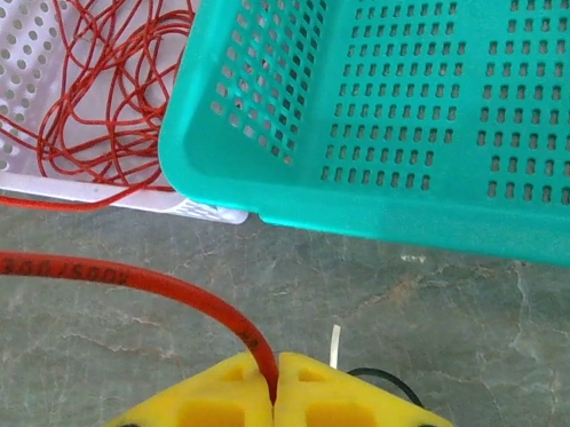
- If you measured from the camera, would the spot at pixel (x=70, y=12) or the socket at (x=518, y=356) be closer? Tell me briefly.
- I can't see the socket here.
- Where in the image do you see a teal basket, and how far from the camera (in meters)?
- (x=456, y=87), 0.278 m
